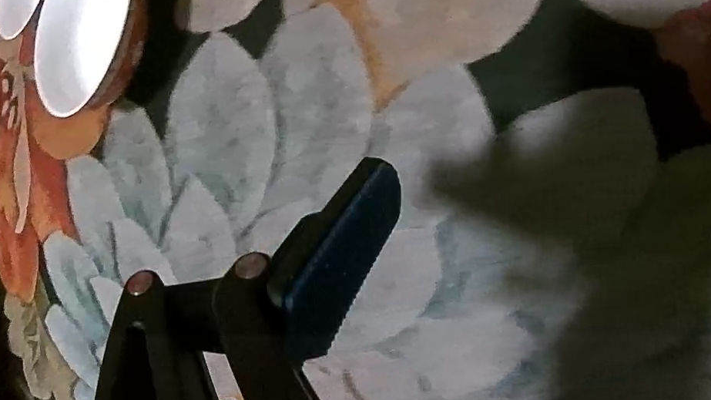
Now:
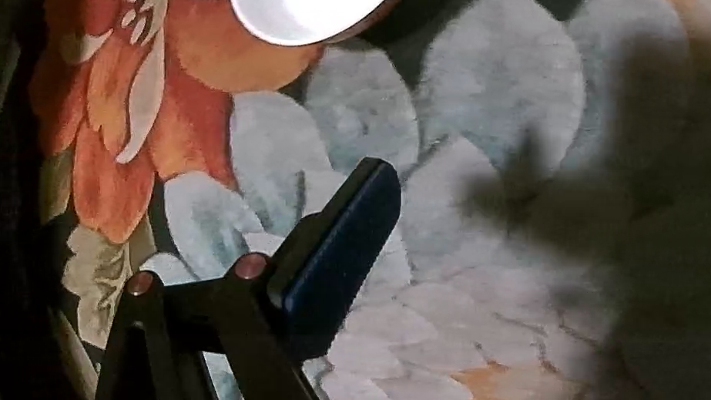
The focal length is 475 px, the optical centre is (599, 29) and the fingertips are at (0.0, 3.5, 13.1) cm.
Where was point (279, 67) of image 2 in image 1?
[87, 133]
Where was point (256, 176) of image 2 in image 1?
[88, 230]
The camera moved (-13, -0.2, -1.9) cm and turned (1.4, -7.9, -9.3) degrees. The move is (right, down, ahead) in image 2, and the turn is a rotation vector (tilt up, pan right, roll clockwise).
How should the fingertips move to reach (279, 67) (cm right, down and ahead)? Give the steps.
In image 1: (87, 133)
Lens distortion: too large to triangulate
Depth by eye ≈ 21.8 cm
Right of the camera ≈ -17.7 cm
Down from the camera ≈ 2.1 cm
From the fingertips = (right, down, depth) - fingertips = (-17.7, 2.1, 21.8) - (0.0, 3.5, 13.1) = (-17.7, -1.4, 8.7) cm
Between the fingers? no
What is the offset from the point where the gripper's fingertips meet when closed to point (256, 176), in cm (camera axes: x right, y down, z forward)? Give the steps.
In image 1: (88, 230)
Lens distortion: too large to triangulate
Depth by eye ≈ 19.6 cm
Right of the camera ≈ -18.4 cm
Down from the camera ≈ 7.9 cm
From the fingertips = (right, down, depth) - fingertips = (-18.4, 7.9, 19.6) - (0.0, 3.5, 13.1) = (-18.4, 4.4, 6.5) cm
Between the fingers? no
